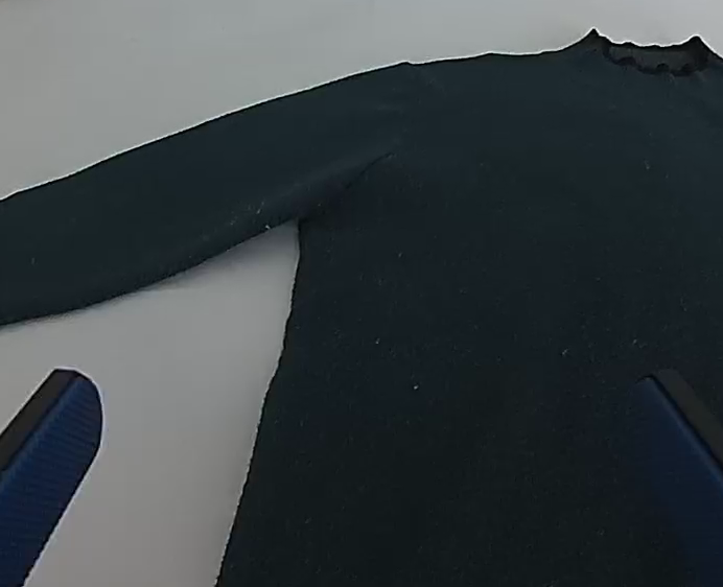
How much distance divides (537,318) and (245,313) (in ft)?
0.481

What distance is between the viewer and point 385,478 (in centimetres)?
25.6

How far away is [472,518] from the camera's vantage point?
24.1cm

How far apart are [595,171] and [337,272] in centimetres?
17.0

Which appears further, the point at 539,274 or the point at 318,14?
the point at 318,14

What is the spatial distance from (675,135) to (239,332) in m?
0.314

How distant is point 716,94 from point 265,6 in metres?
0.423

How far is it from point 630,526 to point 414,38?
42.7cm

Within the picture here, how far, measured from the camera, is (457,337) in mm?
300

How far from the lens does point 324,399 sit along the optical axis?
284mm

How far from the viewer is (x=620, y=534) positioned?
228 mm

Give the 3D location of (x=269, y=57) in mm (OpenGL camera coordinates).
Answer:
(-78, 194, -502)

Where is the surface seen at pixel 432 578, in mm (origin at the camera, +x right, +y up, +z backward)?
(26, -110, -226)

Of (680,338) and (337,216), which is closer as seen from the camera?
(680,338)

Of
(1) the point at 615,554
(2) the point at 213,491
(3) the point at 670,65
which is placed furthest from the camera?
(3) the point at 670,65

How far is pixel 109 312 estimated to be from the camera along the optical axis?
327 mm

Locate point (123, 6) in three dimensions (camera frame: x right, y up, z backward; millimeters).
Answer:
(-260, 301, -604)

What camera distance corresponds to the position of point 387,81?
44.1 cm

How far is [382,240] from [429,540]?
165 millimetres

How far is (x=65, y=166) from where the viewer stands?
16.25 inches

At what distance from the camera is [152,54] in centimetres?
52.2

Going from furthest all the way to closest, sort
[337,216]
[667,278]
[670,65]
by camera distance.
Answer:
1. [670,65]
2. [337,216]
3. [667,278]

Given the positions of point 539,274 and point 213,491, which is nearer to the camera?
point 213,491
